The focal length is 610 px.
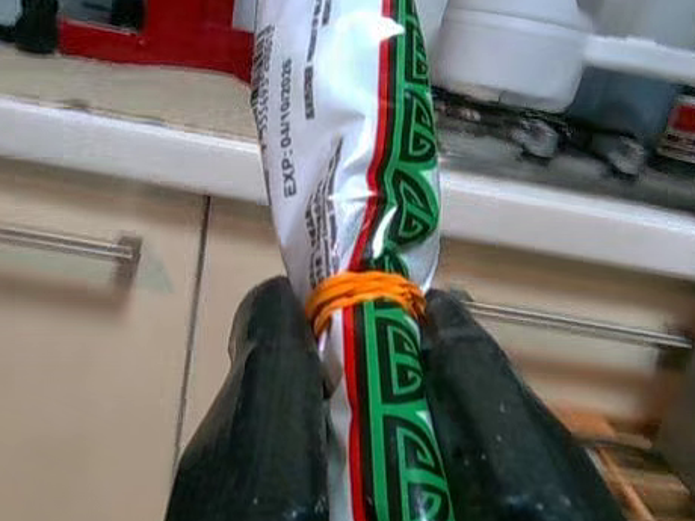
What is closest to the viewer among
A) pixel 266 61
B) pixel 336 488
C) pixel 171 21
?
pixel 336 488

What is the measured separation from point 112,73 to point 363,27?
21.58 inches

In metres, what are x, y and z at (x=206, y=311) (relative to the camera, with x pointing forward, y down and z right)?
(0.454, 0.039, -0.107)

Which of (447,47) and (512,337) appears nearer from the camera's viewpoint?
(512,337)

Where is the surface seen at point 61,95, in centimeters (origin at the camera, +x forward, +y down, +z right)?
(41.3, -11.5, -19.9)

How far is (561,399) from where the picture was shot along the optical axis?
504 millimetres

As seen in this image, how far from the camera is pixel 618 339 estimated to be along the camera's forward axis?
1.591ft

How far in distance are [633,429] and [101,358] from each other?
0.425 m

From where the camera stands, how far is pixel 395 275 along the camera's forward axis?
0.286ft

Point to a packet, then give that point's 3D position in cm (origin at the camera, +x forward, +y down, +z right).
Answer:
(358, 186), at (9.4, -1.1, 0.2)

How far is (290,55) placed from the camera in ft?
0.359

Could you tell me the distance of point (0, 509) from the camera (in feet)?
1.679

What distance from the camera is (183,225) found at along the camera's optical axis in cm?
42.7

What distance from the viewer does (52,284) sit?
1.427 feet

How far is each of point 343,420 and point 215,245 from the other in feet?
1.230

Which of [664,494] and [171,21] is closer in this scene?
[664,494]

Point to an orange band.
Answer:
(364, 290)

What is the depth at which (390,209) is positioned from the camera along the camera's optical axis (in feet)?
0.307

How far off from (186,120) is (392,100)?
0.357 metres
